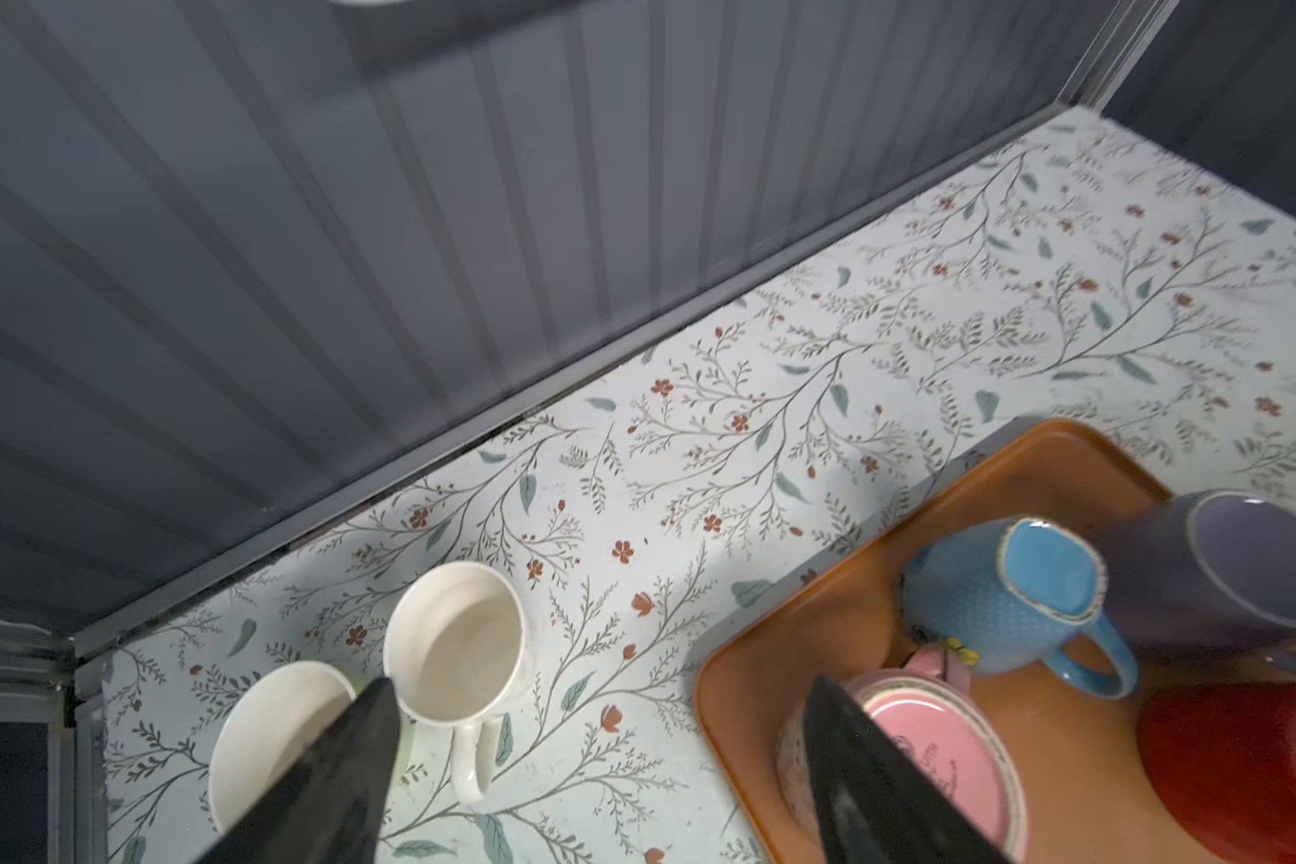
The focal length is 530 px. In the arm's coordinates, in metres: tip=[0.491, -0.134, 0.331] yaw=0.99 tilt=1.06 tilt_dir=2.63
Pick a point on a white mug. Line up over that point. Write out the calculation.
White mug: at (297, 700)
Where the gripper would land: (650, 766)
Gap right in the image ~ -0.198 m
Gap up in the image ~ 0.029 m
Image right, in the arm's axes = (cos(yaw), sin(yaw)) = (cos(0.99), sin(0.99)) = (0.549, 0.836)
Image up, in the arm's axes = (-sin(yaw), cos(yaw)) = (-0.836, 0.549)
Move = gap right * image right + gap up * image up = -0.198 * (0.549, 0.836) + 0.029 * (-0.836, 0.549) = (-0.133, -0.150) m
Target = tip + move = (0.491, -0.134) + (-0.133, -0.150) = (0.358, -0.284) m
Distance to move = sqrt((-0.133)**2 + (-0.150)**2) = 0.200 m
Lined up before the move (within 0.02 m)? 0.200 >= 0.02, so no
